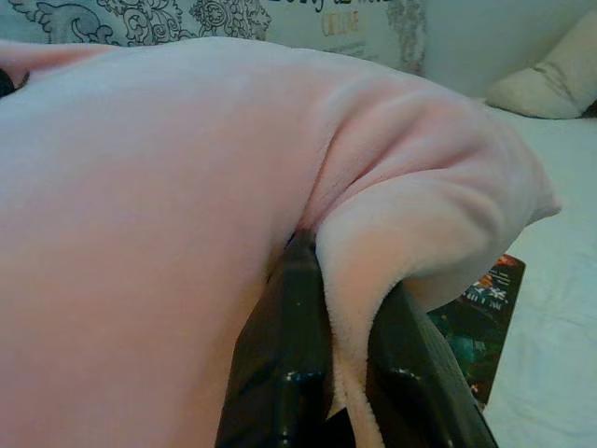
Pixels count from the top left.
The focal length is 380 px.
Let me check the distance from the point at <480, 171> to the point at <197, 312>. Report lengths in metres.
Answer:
Straight line: 0.091 metres.
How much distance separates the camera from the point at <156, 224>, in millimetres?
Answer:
Estimated at 76 millimetres.
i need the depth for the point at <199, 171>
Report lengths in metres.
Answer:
I'd say 0.086 metres.
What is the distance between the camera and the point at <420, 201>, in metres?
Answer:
It's roughly 0.092 metres from the lens.
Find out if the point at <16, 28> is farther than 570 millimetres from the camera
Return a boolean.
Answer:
False
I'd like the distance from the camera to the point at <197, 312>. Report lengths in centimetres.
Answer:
Somewhere near 7.3 centimetres.
